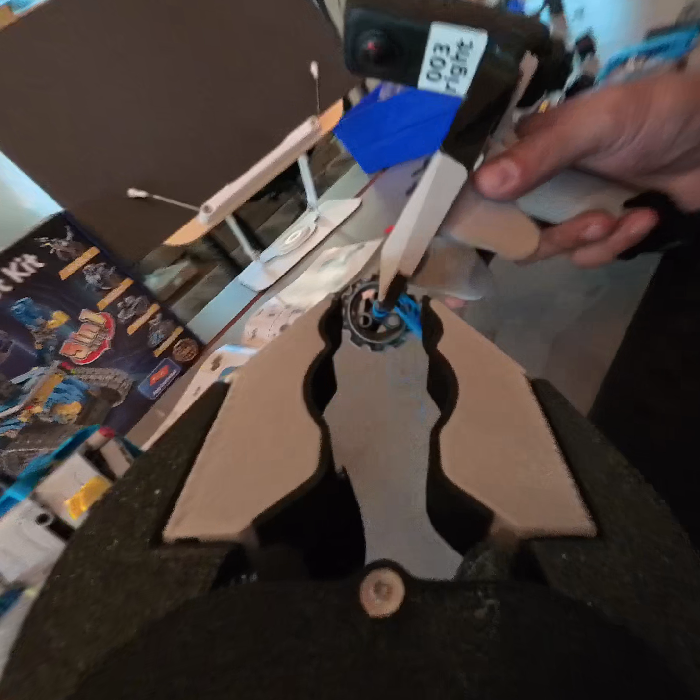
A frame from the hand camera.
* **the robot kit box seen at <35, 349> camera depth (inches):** 18
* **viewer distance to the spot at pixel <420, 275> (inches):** 8
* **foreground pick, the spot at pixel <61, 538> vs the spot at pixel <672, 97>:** spot at pixel <672, 97>
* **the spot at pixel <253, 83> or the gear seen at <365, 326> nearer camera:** gear seen at <365, 326>
